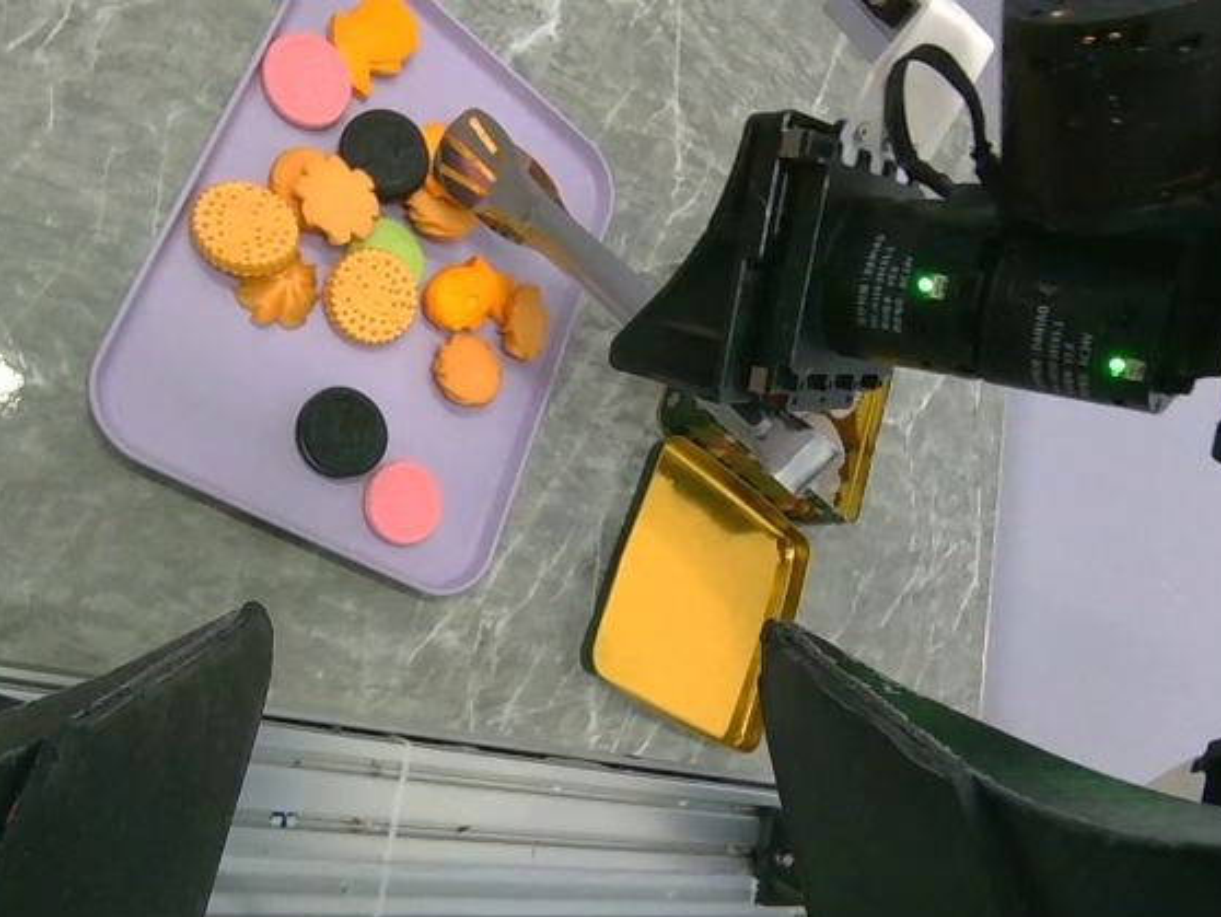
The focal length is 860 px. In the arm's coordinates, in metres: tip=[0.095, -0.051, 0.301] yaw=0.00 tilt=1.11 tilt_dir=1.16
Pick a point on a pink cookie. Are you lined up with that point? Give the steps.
Pink cookie: pixel (309, 88)
Where the gripper would land if lowered vertically: (125, 609)
Gap right in the image ≈ 0.069 m
Gap up in the image ≈ 0.263 m
Image right, in the arm's axes = (cos(yaw), sin(yaw)) = (cos(0.00), sin(0.00)) = (1.000, 0.000)
Image up, in the arm's axes = (-sin(yaw), cos(yaw)) = (0.000, 1.000)
Move = gap right * image right + gap up * image up = 0.069 * (1.000, 0.000) + 0.263 * (0.000, 1.000) = (0.069, 0.263) m
Target = tip + move = (0.095, -0.051) + (0.069, 0.263) = (0.164, 0.212) m
Length of the move = sqrt(0.069^2 + 0.263^2) = 0.272 m
Lined up (within 0.02 m)? 0.272 >= 0.02, so no
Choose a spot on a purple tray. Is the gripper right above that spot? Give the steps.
Purple tray: pixel (202, 392)
Where the gripper would land if lowered vertically: (125, 609)
Gap right in the image ≈ 0.028 m
Gap up in the image ≈ 0.101 m
Image right, in the arm's axes = (cos(yaw), sin(yaw)) = (cos(0.00), sin(0.00)) = (1.000, 0.000)
Image up, in the arm's axes = (-sin(yaw), cos(yaw)) = (0.000, 1.000)
Move = gap right * image right + gap up * image up = 0.028 * (1.000, 0.000) + 0.101 * (0.000, 1.000) = (0.028, 0.101) m
Target = tip + move = (0.095, -0.051) + (0.028, 0.101) = (0.123, 0.050) m
Length of the move = sqrt(0.028^2 + 0.101^2) = 0.105 m
Lined up (within 0.02 m)? 0.105 >= 0.02, so no
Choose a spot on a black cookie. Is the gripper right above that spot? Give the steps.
Black cookie: pixel (381, 143)
Where the gripper would land if lowered vertically: (125, 609)
Gap right in the image ≈ 0.105 m
Gap up in the image ≈ 0.241 m
Image right, in the arm's axes = (cos(yaw), sin(yaw)) = (cos(0.00), sin(0.00)) = (1.000, 0.000)
Image up, in the arm's axes = (-sin(yaw), cos(yaw)) = (0.000, 1.000)
Move = gap right * image right + gap up * image up = 0.105 * (1.000, 0.000) + 0.241 * (0.000, 1.000) = (0.105, 0.241) m
Target = tip + move = (0.095, -0.051) + (0.105, 0.241) = (0.200, 0.190) m
Length of the move = sqrt(0.105^2 + 0.241^2) = 0.263 m
Lined up (within 0.02 m)? 0.263 >= 0.02, so no
